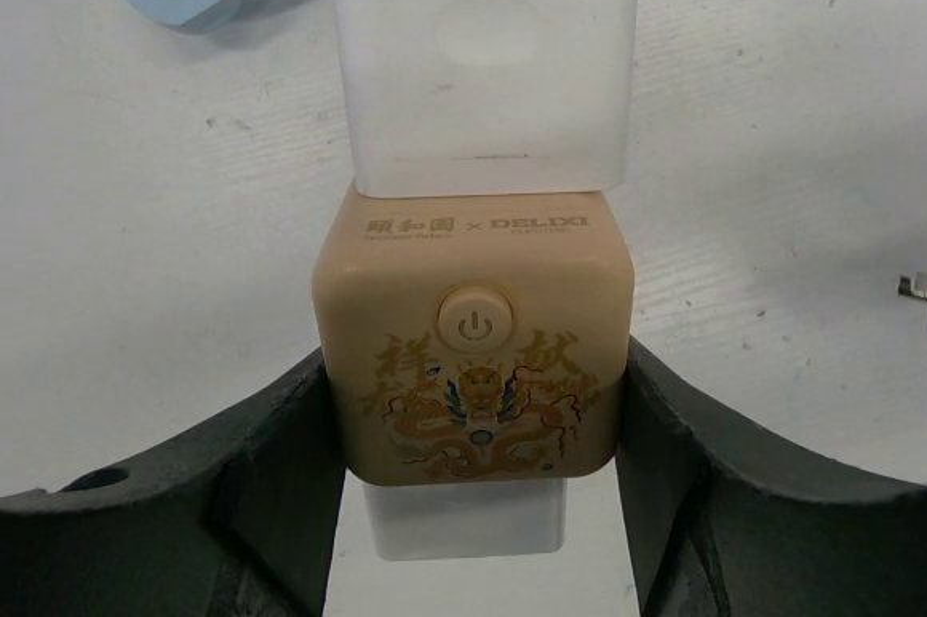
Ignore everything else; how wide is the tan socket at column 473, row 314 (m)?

0.053 m

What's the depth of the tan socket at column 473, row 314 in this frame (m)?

0.104 m

